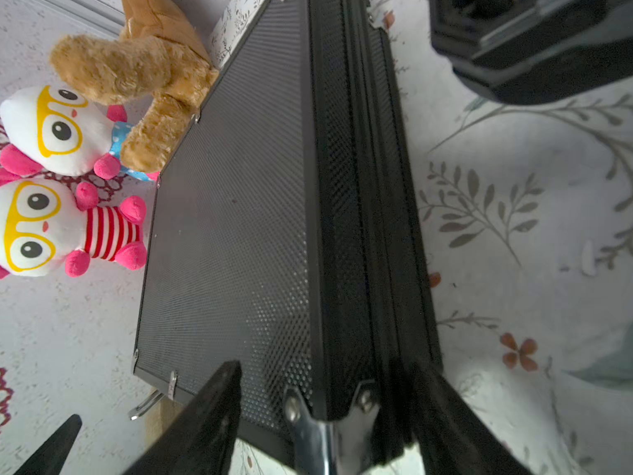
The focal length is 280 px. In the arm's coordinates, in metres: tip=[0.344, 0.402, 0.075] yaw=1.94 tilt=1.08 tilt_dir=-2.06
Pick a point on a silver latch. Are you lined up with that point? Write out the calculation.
Silver latch: at (330, 444)
Where the gripper would land if lowered vertically: (328, 380)
Error right in the picture ≈ 0.013 m
Error up in the picture ≈ -0.011 m
Picture right, in the arm's axes = (cos(yaw), sin(yaw)) = (cos(1.94), sin(1.94)) = (-0.361, 0.933)
Picture up, in the arm's axes = (-sin(yaw), cos(yaw)) = (-0.933, -0.361)
Move = error right × picture right + error up × picture up = 0.013 × (-0.361, 0.933) + (-0.011) × (-0.933, -0.361) = (0.006, 0.016) m
Goal = tip + move = (0.344, 0.402) + (0.006, 0.016) = (0.350, 0.418) m
Distance to move = √(0.006² + 0.016²) = 0.017 m
Lined up (within 0.02 m)? 0.017 < 0.02, so yes
